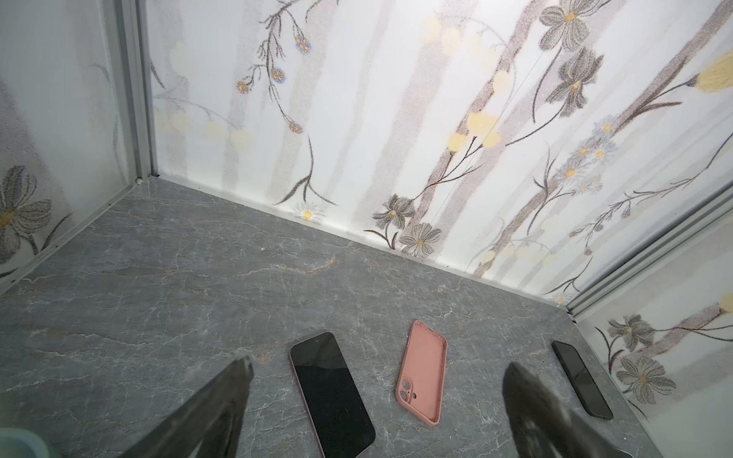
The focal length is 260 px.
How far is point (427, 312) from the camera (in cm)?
53.4
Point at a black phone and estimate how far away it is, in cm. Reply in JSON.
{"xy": [331, 397], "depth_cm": 34.1}
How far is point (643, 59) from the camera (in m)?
0.452
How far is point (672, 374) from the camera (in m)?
0.615
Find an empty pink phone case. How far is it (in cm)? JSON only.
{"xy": [422, 372], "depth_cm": 42.9}
